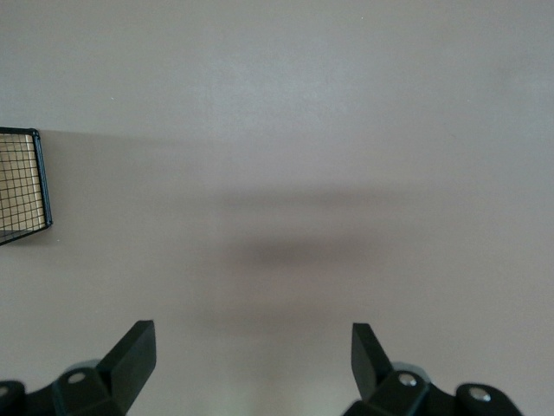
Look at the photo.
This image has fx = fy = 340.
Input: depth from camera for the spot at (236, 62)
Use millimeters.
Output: 495 mm.
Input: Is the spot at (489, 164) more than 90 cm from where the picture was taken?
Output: No.
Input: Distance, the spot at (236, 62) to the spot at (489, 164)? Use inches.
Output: 16.5 in.
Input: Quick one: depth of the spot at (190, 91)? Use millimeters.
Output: 505 mm.
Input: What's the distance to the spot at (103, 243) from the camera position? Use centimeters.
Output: 55.6 cm.
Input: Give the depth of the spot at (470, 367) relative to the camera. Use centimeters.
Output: 59.1 cm.
